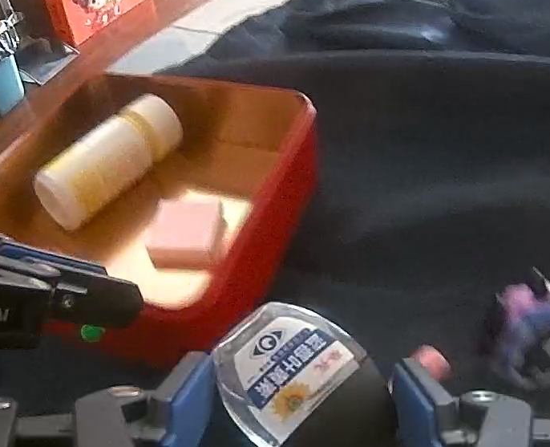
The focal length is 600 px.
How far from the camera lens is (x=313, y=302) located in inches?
13.64

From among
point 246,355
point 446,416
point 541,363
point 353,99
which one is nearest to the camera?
point 446,416

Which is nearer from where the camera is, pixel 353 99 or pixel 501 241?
pixel 501 241

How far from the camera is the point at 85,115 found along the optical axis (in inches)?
17.41

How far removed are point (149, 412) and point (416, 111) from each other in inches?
14.66

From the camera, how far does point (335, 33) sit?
0.54 meters

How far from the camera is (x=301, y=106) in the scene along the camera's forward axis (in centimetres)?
38.9

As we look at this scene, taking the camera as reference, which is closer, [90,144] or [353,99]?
[90,144]

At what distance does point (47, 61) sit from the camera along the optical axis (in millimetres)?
2146

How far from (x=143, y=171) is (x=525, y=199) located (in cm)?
25.7

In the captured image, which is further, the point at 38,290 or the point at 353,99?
the point at 353,99

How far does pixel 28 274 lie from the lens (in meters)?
0.16

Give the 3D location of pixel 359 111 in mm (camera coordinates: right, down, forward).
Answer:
(63, -84, 442)

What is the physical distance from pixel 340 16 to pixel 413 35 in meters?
0.07

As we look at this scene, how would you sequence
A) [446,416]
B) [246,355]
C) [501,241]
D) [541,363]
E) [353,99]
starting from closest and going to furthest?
[446,416], [246,355], [541,363], [501,241], [353,99]

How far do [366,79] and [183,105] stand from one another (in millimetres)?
139

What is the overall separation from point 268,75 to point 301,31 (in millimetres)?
117

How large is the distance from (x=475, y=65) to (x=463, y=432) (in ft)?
1.24

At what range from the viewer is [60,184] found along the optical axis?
0.37 metres

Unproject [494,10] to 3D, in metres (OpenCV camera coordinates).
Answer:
(0.205, -0.202, 0.512)

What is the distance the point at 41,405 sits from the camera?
31.0cm

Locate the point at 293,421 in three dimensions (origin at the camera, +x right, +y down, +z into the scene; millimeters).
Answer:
(4, 46, 135)

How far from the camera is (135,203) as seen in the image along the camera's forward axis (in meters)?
0.42
